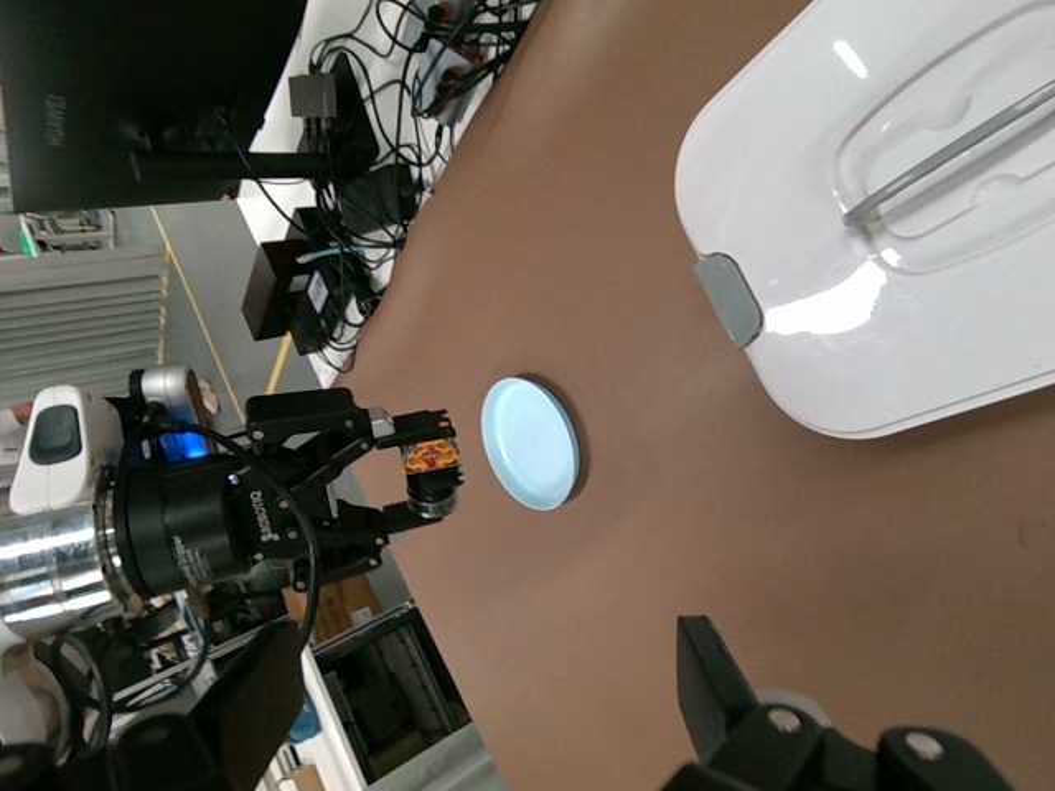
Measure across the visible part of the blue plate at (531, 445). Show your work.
True size ≈ 18.2 cm
Edge pixels: (502, 379), (558, 504)
Size in the image = sqrt((558 - 502)^2 + (504 - 379)^2) = 137 px
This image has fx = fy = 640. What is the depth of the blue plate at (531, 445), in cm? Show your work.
Depth = focal length * true size / size in the image = 640 * 18.2 / 137 = 85.0 cm
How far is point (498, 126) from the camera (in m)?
0.770
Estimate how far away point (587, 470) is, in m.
0.804
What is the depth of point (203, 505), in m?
0.347
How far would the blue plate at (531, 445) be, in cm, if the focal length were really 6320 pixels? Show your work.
Depth = focal length * true size / size in the image = 6320 * 18.2 / 137 = 839.6 cm
